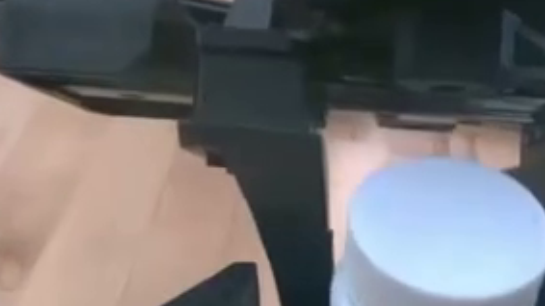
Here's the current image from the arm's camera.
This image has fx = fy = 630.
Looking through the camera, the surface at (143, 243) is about 35.9 centimetres away.
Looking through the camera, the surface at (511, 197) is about 10.9 centimetres away.
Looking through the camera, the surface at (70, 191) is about 38.3 centimetres away.
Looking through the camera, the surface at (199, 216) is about 37.9 centimetres away.
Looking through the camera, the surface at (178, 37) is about 13.4 centimetres away.
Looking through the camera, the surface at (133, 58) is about 12.8 centimetres away.
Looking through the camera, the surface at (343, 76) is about 13.8 centimetres away.
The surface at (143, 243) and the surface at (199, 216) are 3.7 centimetres apart.
